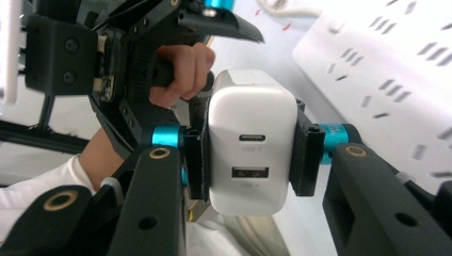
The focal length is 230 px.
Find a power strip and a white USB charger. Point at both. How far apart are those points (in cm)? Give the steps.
Power strip: pixel (385, 54), depth ≈ 14.3 cm
White USB charger: pixel (251, 142), depth ≈ 8.8 cm
Gap across the image ≈ 10.3 cm
Depth gap = 14.3 − 8.8 = 5.5 cm
Total distance = √(gap across the image² + depth gap²) = √(10.3² + 5.5²) = 11.7 cm
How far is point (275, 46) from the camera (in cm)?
29.7
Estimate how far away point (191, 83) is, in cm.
20.8
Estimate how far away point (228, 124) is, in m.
0.085
